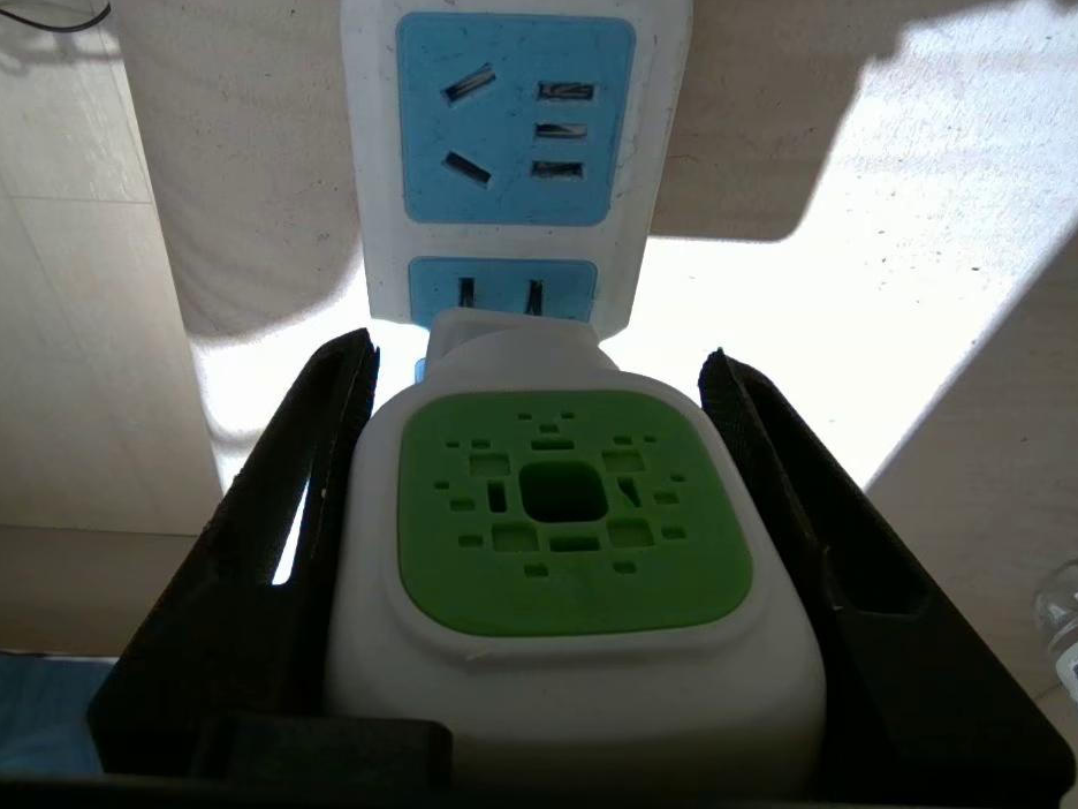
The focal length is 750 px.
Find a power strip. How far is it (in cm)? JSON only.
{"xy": [509, 73], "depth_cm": 10.3}
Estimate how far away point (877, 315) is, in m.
0.185
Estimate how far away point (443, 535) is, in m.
0.075
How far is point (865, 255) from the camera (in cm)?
17.2
